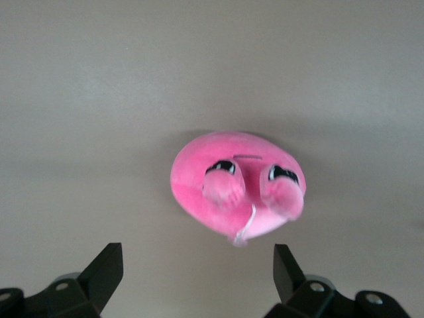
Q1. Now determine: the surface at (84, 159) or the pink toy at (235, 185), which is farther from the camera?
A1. the surface at (84, 159)

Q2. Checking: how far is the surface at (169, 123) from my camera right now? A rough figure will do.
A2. 16 inches

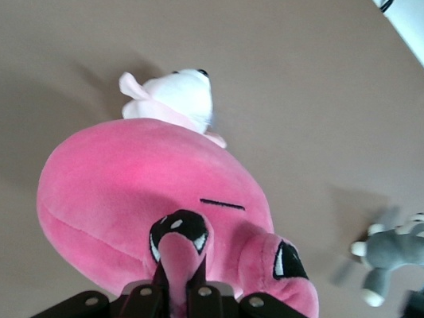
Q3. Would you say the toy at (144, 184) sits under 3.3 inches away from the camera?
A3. nope

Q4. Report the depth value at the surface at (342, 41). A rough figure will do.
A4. 26 inches

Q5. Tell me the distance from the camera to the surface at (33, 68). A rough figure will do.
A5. 18 inches

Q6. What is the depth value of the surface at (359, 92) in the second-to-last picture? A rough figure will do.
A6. 16 inches

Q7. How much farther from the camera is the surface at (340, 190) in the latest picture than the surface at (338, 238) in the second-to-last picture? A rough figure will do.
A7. 12 inches

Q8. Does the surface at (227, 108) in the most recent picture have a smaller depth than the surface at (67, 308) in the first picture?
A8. nope

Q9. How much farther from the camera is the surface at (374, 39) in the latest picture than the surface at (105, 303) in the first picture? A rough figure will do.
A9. 22 inches

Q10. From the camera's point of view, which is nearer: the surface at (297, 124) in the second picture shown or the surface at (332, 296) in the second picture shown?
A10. the surface at (297, 124) in the second picture shown

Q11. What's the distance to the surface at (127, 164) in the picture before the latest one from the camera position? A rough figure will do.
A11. 17 inches

